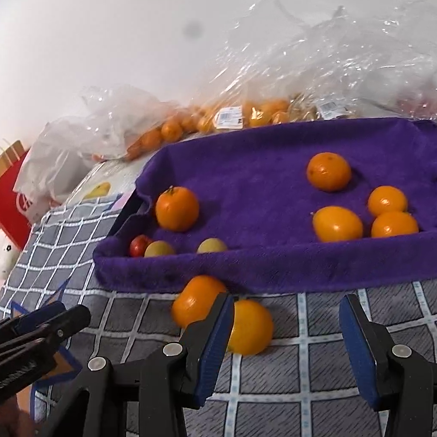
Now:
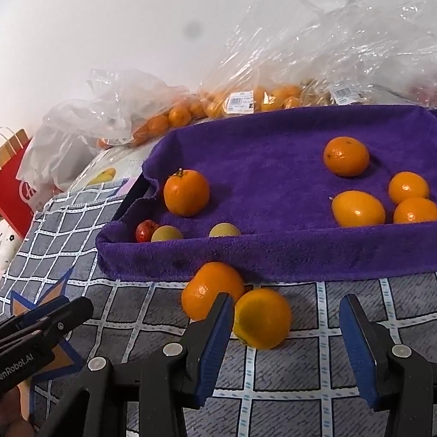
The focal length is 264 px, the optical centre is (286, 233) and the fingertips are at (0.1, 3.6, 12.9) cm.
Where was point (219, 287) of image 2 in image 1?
[206, 299]
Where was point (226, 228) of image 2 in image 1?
[214, 243]
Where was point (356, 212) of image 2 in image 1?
[335, 227]
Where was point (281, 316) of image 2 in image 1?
[264, 325]
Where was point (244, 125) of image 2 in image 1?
[232, 142]
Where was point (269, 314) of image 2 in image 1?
[253, 323]
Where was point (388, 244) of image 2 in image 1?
[365, 257]
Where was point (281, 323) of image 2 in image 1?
[264, 332]
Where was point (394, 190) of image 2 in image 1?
[373, 204]
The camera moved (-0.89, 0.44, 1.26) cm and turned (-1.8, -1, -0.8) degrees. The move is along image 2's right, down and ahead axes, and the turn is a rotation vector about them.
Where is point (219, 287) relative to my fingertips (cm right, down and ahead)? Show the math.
Match in image 1: (206, 299)
Lens distortion: small
Corrected for the turn = (206, 299) rotated by (1.8, 1, 0.8) degrees = (211, 289)
Shift in x = 211 − 219 = -8 px, too small to triangulate
Estimated depth ≈ 14.3 cm
Right of the camera ≈ -3.8 cm
Down from the camera ≈ 3.1 cm
Offset = (right, down, depth) − fingertips = (-3.8, 3.1, 14.3) − (0.1, 3.6, 12.9) = (-3.9, -0.5, 1.4) cm
Between the fingers? maybe
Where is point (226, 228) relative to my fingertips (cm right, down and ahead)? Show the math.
Match in image 1: (214, 243)
Lens distortion: small
Corrected for the turn = (214, 243) rotated by (1.8, 1, 0.8) degrees = (219, 234)
Shift in x = 219 − 226 = -7 px, too small to triangulate
Estimated depth ≈ 18.1 cm
Right of the camera = (x − centre x) × depth ÷ focal length = (226 − 286) × 18.1 ÷ 264 = -4.1 cm
Down from the camera = (y − centre y) × depth ÷ focal length = (228 − 233) × 18.1 ÷ 264 = -0.3 cm
Offset = (right, down, depth) − fingertips = (-4.1, -0.3, 18.1) − (0.1, 3.6, 12.9) = (-4.2, -3.9, 5.2) cm
Between the fingers? no
